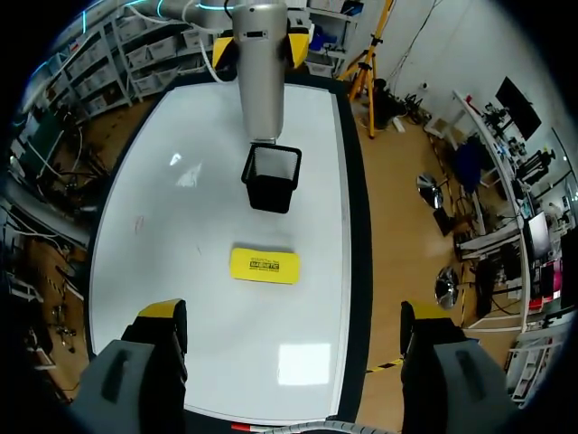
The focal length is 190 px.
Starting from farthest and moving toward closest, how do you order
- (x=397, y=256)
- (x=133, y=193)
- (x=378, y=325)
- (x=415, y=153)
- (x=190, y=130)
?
1. (x=415, y=153)
2. (x=397, y=256)
3. (x=378, y=325)
4. (x=190, y=130)
5. (x=133, y=193)

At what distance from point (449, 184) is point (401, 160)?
0.716 metres

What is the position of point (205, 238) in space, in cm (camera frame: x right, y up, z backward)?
(-15.9, -3.1, -31.8)

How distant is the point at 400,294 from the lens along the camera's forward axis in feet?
3.636

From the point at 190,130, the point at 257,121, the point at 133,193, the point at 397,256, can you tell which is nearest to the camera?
the point at 257,121

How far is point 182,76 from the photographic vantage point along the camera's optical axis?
0.498 meters

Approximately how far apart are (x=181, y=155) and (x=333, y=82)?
55.9 centimetres

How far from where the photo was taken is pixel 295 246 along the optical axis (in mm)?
333

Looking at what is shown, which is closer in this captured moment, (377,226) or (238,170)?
(238,170)

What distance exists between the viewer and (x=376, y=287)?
3.643 ft

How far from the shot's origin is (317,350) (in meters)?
0.274

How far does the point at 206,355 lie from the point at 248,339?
89 mm

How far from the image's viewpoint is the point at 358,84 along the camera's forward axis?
1447 mm

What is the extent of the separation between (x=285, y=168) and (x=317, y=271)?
0.188 meters

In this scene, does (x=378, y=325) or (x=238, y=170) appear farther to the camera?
(x=378, y=325)

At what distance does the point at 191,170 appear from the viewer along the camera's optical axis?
36.0cm

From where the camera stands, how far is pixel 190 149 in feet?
1.239

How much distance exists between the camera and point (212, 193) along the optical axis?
34.8cm

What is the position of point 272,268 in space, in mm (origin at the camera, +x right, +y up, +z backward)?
(-33, -72, -289)

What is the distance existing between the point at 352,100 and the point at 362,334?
2117mm

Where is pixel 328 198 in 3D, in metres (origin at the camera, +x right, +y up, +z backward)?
(0.068, 0.045, -0.372)

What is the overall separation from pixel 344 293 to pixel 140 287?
392 mm

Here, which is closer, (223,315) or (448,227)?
(223,315)
